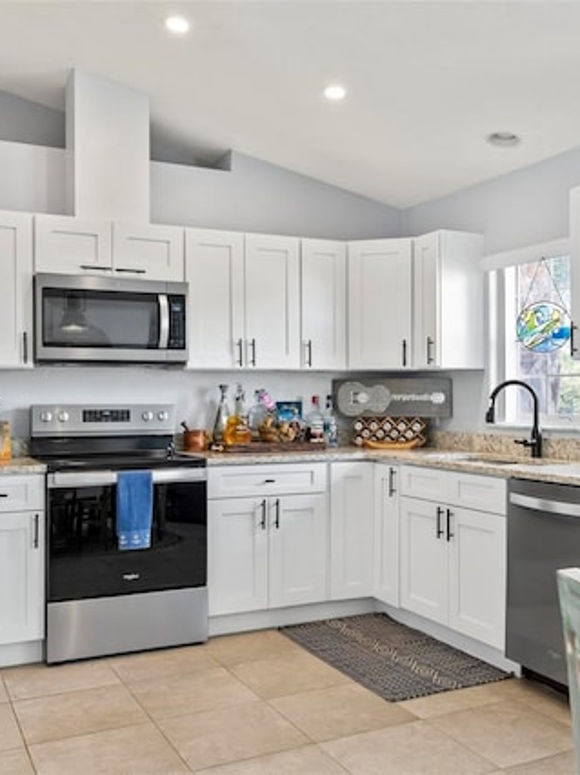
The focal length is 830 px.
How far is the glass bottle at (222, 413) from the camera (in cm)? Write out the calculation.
Endpoints: (227, 384), (218, 443)
Physical size ≈ 35.0 cm
Apparent size = √((227 - 218)² + (443 - 384)²) = 60 px
Depth = focal length × physical size / apparent size = 830 × 35.0 / 60 = 484.2 cm
